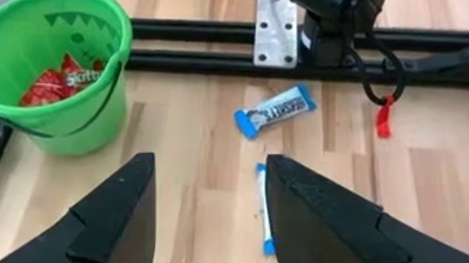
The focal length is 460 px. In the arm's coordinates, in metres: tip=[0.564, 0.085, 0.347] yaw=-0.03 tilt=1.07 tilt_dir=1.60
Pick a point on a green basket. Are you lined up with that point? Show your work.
Green basket: at (58, 20)
Going straight down, the gripper lands: below the picture
Error right in the picture ≈ -0.162 m
Error up in the picture ≈ 0.341 m
Picture right, in the arm's axes = (cos(yaw), sin(yaw)) = (cos(-0.03), sin(-0.03)) = (1.000, -0.030)
Picture up, in the arm's axes = (-sin(yaw), cos(yaw)) = (0.030, 1.000)
Move = error right * picture right + error up * picture up = -0.162 * (1.000, -0.030) + 0.341 * (0.030, 1.000) = (-0.152, 0.346) m
Goal = tip + move = (0.564, 0.085) + (-0.152, 0.346) = (0.412, 0.431) m
Length of the move = sqrt((-0.152)^2 + 0.346^2) = 0.378 m
Lined up (within 0.02 m)? 0.378 >= 0.02, so no
